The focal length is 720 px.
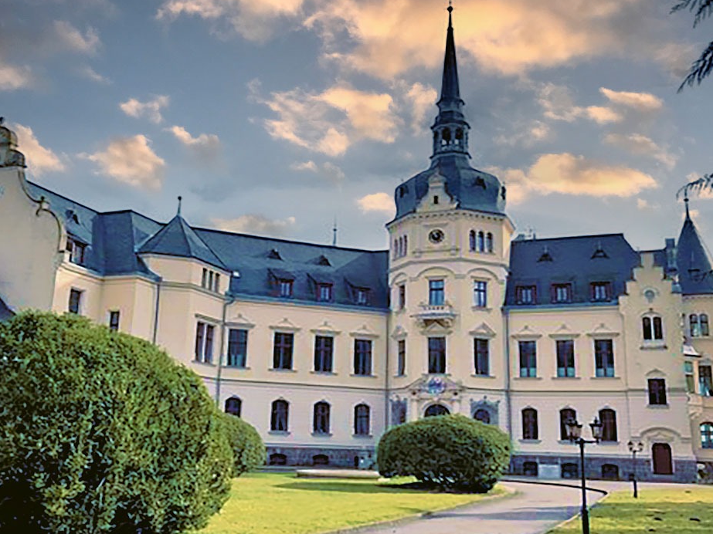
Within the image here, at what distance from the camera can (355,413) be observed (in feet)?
146

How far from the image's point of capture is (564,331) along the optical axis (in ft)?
143

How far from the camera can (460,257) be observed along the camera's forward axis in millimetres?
43413

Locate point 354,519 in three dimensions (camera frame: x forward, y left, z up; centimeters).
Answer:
(1628, 4, -576)

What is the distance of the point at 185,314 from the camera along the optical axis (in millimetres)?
38321

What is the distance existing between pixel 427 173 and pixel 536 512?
92.3 feet

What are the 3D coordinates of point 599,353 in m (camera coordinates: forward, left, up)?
(42.88, -14.25, -5.08)

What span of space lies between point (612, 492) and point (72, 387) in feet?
79.3

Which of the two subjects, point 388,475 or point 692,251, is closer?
point 388,475

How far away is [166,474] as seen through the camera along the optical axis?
11317 mm

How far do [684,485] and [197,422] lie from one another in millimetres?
32107

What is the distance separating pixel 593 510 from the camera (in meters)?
20.5

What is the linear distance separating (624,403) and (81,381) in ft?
122

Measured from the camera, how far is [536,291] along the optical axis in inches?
1775

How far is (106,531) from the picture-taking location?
1082 centimetres

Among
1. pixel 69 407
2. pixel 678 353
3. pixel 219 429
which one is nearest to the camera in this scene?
pixel 69 407

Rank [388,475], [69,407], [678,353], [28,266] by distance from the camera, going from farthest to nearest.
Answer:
[678,353] > [28,266] > [388,475] > [69,407]

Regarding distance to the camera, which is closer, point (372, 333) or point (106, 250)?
point (106, 250)

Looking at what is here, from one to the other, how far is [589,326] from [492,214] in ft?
28.8

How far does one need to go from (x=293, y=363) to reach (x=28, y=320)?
32817mm

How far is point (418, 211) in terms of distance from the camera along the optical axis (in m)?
44.3

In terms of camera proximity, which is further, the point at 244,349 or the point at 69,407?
the point at 244,349

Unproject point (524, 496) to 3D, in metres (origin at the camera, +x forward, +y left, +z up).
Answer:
(26.49, -6.16, -8.42)
